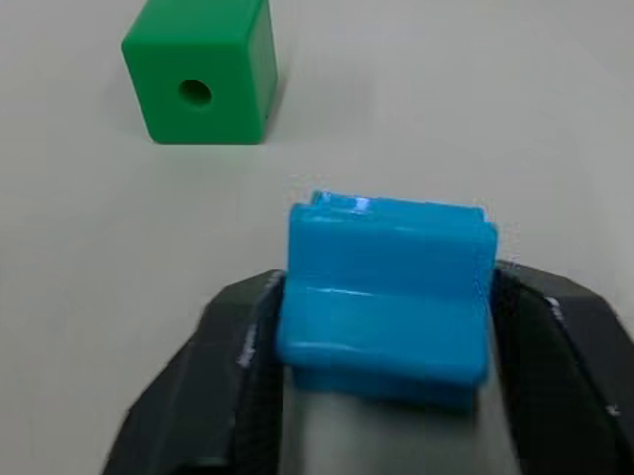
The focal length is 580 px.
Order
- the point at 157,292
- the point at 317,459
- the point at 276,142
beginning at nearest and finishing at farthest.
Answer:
the point at 317,459 < the point at 157,292 < the point at 276,142

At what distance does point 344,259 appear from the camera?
0.087 metres

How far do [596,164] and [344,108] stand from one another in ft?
0.210

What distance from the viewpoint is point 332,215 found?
0.086 metres

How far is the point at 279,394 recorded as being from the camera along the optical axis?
0.090 metres

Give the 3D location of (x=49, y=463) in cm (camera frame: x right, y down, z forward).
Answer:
(-4.1, 3.5, 8.8)

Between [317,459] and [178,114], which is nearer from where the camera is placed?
[317,459]

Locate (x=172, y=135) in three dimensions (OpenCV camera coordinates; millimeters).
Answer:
(-36, -25, 145)

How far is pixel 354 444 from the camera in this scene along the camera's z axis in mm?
89

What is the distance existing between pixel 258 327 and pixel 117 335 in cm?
4.1

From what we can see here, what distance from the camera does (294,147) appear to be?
144 mm

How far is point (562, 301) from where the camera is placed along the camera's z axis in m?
0.074

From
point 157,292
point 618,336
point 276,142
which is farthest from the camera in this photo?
point 276,142

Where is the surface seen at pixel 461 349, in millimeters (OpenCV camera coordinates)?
(21, 16, 82)

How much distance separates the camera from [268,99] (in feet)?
0.496

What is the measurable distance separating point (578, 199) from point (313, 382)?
7.1 cm

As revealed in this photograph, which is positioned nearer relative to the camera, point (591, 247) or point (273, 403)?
point (273, 403)

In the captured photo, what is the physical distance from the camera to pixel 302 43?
0.596 feet

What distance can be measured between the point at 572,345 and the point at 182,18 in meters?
0.109

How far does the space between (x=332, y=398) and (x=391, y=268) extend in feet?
0.082

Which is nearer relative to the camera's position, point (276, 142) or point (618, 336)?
point (618, 336)

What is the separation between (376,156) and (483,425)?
7.0 centimetres

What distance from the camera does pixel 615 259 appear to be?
110 millimetres
